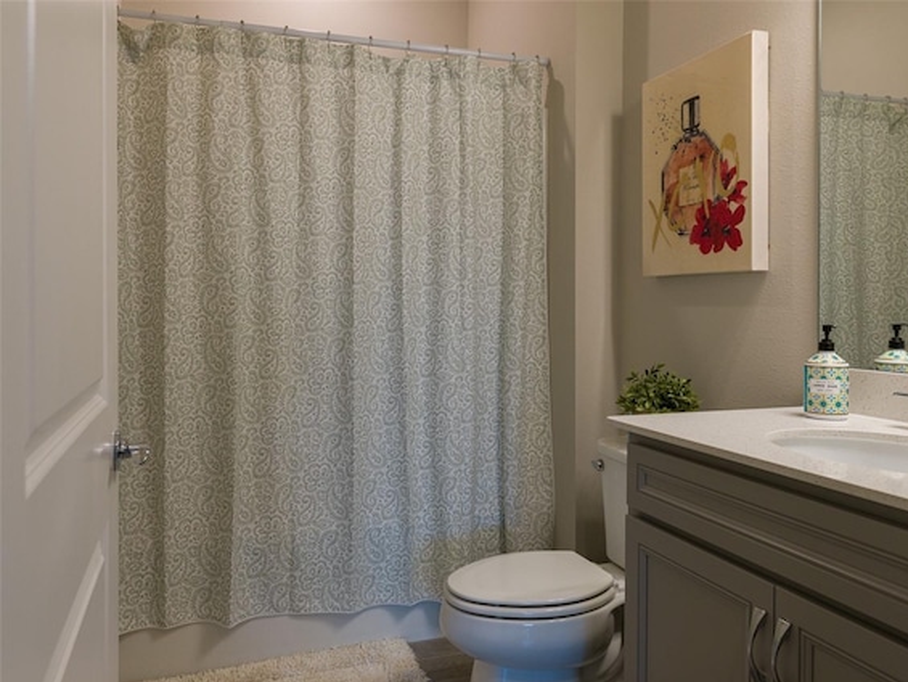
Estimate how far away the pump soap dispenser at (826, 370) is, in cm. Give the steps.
Edge pixels: (827, 323), (825, 418)
True size ≈ 20.2 cm
Size in pixels = √((827 − 825)² + (418 − 323)²) = 95 px
Focal length ≈ 770 px
Distance = focal length × true size / size in pixels = 770 × 20.2 / 95 = 163.7 cm
